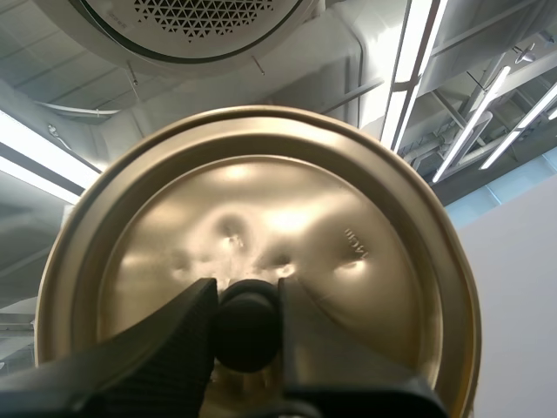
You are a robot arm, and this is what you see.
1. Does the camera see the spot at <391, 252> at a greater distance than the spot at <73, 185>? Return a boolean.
false
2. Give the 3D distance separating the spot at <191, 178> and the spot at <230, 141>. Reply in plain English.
The actual distance between the spot at <191, 178> and the spot at <230, 141> is close to 2.4cm.
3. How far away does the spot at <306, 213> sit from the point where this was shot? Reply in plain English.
The spot at <306, 213> is at a depth of 14.2cm.
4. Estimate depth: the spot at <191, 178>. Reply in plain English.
Looking through the camera, the spot at <191, 178> is about 14.5cm away.
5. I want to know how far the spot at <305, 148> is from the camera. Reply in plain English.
The z-distance from the camera to the spot at <305, 148> is 13.9cm.
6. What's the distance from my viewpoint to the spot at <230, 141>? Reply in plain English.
The spot at <230, 141> sits 14.0cm from the camera.
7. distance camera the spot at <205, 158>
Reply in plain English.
The estimated depth of the spot at <205, 158> from the camera is 14.4cm.
